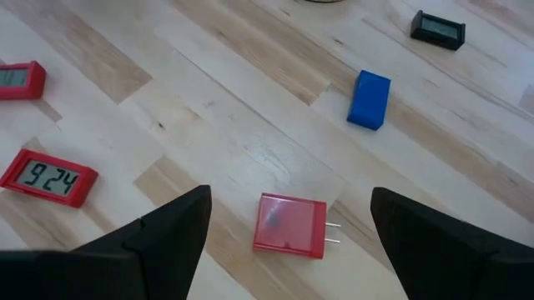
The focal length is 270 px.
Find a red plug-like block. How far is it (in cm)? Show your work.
Pixel: (289, 225)
Edges: (256, 220), (325, 231)
Apparent size = √((325 - 256)² + (231 - 220)²) = 70 px
Real size ≈ 5.5 cm
Distance = focal length × real size / apparent size = 270 × 5.5 / 70 = 21.2 cm
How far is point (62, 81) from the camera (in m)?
0.279
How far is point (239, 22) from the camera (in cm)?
33.3
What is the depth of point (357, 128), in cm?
29.1
